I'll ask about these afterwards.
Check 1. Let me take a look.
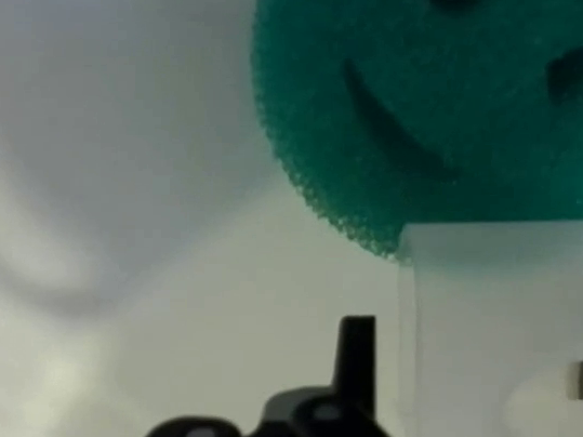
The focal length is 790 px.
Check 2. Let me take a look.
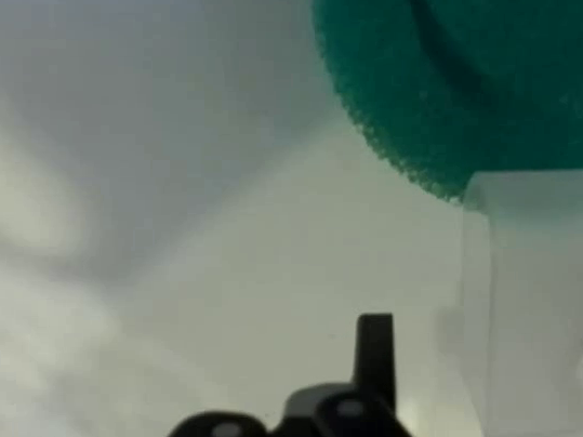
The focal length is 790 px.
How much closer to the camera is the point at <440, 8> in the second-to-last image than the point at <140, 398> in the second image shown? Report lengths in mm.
84 mm

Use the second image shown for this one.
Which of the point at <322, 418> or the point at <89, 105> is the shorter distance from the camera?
The point at <322, 418>

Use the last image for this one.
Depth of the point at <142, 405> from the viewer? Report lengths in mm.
243 mm

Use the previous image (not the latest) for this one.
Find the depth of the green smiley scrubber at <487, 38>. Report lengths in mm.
159 mm

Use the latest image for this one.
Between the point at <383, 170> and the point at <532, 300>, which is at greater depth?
The point at <383, 170>

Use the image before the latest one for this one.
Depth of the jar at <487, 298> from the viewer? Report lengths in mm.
160 mm

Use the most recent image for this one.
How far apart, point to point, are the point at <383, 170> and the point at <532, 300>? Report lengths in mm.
66 mm

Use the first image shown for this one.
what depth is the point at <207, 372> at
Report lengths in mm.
236 mm

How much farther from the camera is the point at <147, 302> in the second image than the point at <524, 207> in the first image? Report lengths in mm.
51 mm

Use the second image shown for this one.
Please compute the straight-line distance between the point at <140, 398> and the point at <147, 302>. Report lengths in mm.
34 mm

